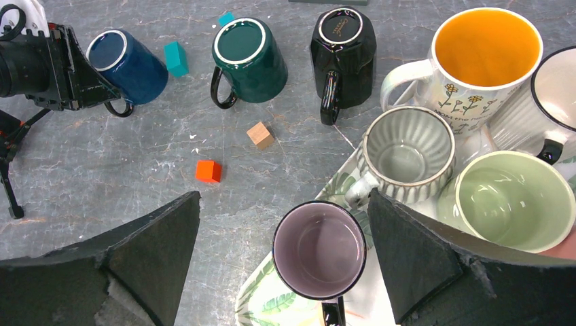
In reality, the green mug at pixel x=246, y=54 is 88 mm wide.
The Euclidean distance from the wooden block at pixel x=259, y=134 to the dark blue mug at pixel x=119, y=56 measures 228 mm.
